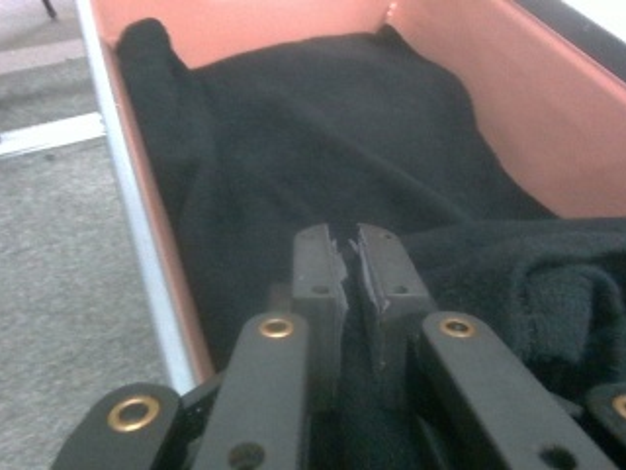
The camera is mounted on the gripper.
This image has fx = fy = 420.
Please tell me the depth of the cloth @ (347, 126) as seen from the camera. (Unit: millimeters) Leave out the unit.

206

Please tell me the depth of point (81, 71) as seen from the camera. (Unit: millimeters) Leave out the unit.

1281

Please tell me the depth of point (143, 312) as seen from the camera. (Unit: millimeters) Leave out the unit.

866

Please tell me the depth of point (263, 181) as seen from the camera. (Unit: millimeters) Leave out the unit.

185

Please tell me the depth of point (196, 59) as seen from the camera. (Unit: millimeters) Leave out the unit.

240

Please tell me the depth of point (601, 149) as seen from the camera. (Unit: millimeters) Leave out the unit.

184

